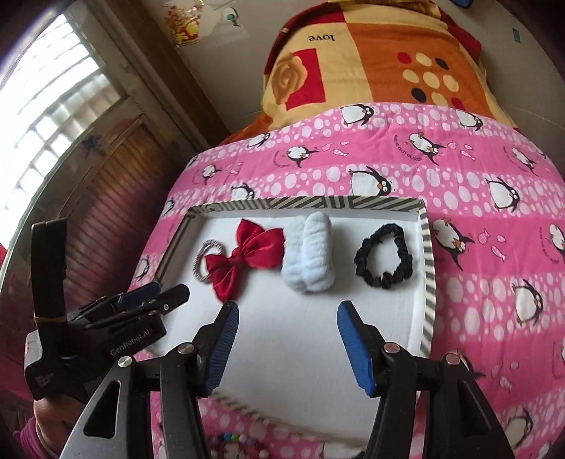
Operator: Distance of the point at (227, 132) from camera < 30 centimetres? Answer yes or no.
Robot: no
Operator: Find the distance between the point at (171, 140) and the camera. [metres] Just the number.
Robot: 0.538
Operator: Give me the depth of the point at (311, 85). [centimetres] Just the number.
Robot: 32.0
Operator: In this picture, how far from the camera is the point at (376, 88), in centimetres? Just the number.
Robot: 27.4
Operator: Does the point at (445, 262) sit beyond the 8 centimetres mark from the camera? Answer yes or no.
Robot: yes
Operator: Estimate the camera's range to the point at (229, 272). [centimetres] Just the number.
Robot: 24.9
